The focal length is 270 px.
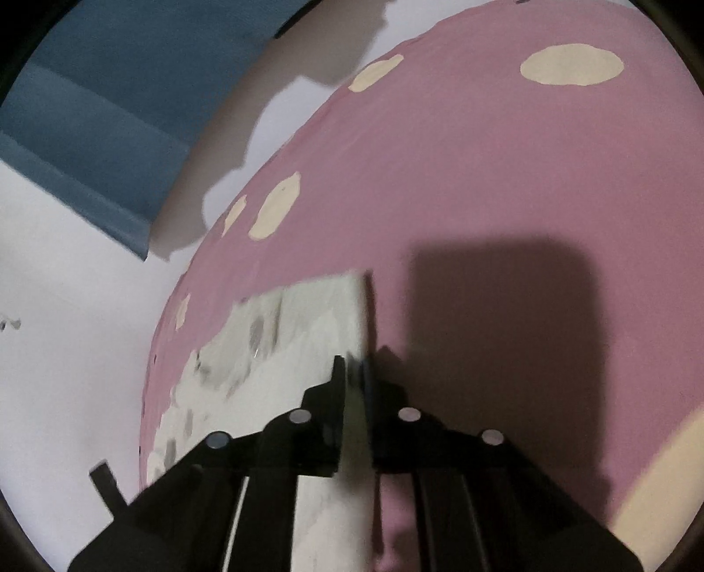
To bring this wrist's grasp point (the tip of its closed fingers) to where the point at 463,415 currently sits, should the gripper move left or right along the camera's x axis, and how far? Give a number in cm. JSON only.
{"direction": "right", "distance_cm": 4.1}

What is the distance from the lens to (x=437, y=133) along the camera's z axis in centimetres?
16.8

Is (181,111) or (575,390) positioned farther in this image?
(181,111)

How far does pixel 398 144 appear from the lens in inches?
7.69

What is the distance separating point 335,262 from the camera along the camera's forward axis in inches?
7.41

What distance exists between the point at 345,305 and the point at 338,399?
0.070m

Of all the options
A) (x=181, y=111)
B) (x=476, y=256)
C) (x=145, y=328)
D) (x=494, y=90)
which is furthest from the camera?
(x=145, y=328)

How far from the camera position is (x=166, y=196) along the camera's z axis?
1.614 ft

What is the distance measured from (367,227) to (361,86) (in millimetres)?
321

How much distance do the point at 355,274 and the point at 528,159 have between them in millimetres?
124

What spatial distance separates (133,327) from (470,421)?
1.432 meters

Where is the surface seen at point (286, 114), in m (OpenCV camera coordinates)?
(-0.152, -0.399, 0.482)

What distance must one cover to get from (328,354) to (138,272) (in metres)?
1.066

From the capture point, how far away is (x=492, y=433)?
0.220 feet

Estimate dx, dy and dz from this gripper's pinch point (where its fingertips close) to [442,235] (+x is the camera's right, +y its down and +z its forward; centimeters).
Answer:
(4.5, -6.8, 0.4)

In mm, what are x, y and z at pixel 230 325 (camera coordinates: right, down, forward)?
(-141, 35, 280)

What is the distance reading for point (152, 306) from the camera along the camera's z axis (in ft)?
3.191

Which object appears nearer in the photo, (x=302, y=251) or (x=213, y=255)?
(x=302, y=251)

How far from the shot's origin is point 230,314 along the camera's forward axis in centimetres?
29.4

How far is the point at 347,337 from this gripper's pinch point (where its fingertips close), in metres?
0.020

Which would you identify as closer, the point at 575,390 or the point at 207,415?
the point at 575,390

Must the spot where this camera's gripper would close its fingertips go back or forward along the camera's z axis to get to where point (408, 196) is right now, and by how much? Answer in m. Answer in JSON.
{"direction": "forward", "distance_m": 0.033}

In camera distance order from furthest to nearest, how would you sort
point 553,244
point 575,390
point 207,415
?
point 207,415 > point 553,244 > point 575,390

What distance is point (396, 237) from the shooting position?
15.6 cm

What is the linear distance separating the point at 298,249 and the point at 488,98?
0.680 feet

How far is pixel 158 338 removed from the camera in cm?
77.8

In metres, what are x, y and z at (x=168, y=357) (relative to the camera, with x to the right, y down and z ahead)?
(-0.457, 0.154, 0.529)
